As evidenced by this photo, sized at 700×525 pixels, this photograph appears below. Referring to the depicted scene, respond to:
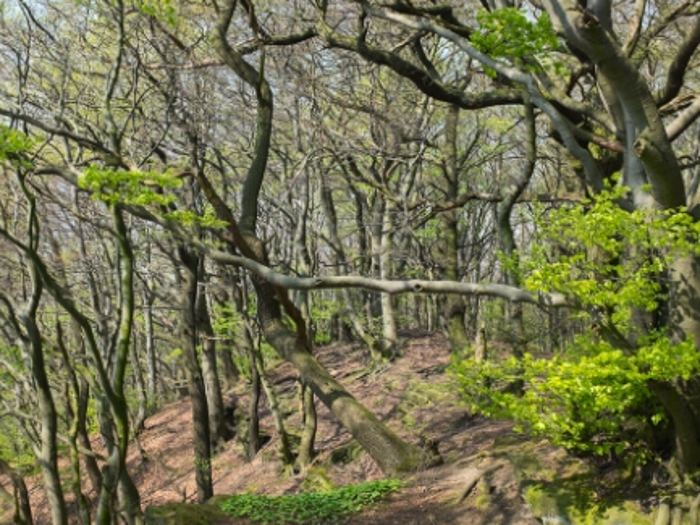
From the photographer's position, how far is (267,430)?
16.0 metres

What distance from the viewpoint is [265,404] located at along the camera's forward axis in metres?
17.7

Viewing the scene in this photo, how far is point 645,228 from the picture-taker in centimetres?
533

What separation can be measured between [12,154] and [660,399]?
6.18m

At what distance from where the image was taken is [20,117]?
22.0 feet

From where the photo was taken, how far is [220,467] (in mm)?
15391

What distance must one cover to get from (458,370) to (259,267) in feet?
7.33

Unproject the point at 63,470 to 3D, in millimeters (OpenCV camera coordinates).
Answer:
(-7280, 5308, 17599)

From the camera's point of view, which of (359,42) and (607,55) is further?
(359,42)

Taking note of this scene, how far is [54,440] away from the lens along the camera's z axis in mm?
8828

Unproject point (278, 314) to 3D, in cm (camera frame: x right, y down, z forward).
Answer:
(-102, 74, 1007)

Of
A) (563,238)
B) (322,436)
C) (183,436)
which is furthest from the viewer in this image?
(183,436)

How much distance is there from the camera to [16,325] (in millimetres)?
8377

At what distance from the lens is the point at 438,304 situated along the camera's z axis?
21.9 metres

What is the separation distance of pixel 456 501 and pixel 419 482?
96 cm

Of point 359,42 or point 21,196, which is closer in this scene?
point 359,42

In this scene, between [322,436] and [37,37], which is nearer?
[37,37]

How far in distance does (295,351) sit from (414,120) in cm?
635

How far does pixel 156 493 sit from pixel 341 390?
839 centimetres

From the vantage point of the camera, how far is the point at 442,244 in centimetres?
1472

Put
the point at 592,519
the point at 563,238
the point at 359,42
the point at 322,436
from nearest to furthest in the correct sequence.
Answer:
the point at 563,238 → the point at 592,519 → the point at 359,42 → the point at 322,436

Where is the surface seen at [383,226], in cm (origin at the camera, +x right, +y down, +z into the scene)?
(67, -71, 1425)

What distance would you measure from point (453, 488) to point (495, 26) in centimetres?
540
